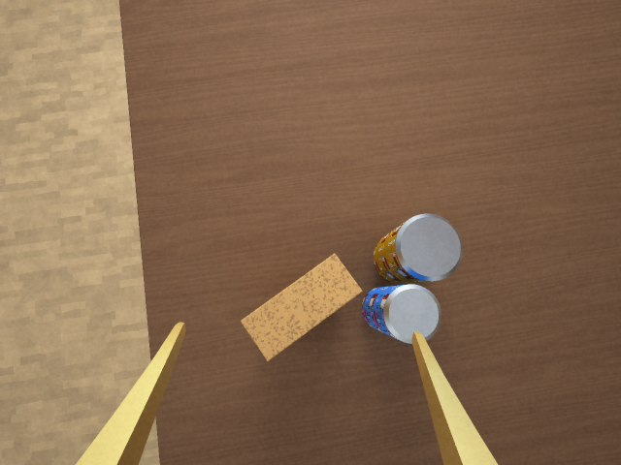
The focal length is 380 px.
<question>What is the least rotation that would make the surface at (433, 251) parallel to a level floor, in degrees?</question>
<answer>0</answer>
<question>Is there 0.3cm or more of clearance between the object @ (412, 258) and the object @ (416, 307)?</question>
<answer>yes</answer>
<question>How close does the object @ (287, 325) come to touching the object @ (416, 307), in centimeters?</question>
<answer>2.9</answer>
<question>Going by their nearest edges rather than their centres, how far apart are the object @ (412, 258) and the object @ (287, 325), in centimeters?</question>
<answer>5.3</answer>
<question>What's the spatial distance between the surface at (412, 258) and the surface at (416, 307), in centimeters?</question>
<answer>4.7</answer>
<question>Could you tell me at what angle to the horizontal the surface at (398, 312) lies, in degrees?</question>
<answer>0</answer>
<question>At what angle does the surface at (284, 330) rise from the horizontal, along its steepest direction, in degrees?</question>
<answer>0</answer>
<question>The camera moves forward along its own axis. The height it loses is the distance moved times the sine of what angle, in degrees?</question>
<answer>81</answer>
